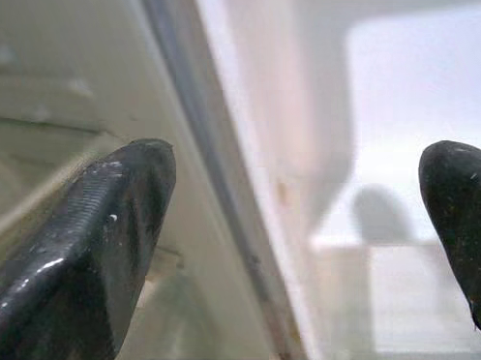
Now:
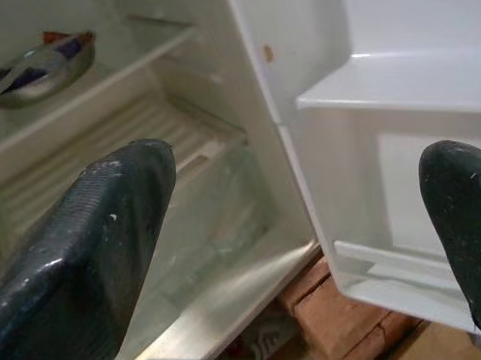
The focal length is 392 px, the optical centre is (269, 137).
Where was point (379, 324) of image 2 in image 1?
out of view
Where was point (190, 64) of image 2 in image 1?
hidden
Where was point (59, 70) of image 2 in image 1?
out of view
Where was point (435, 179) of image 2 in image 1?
on the gripper
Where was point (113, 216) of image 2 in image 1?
on the gripper
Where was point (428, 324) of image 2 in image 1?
out of view
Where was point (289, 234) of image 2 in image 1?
out of view
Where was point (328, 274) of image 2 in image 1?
out of view
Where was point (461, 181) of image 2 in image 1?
on the gripper
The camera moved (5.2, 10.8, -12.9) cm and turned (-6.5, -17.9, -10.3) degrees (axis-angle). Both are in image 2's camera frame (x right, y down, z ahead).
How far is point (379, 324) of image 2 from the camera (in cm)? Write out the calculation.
Match in image 1: out of view, so can't triangulate
Estimated depth ~ 66.0 cm
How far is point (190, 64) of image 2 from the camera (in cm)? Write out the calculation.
Match in image 1: hidden, so can't triangulate
Estimated depth ~ 58.3 cm
